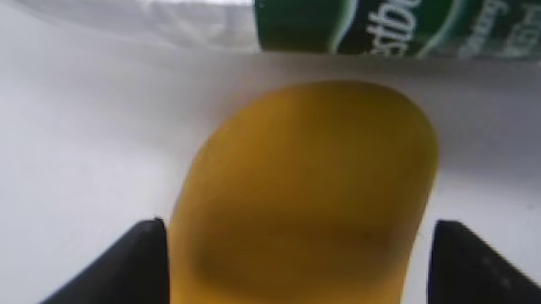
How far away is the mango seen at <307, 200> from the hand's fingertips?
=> Around 0.7 inches
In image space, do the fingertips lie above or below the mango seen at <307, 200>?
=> Below
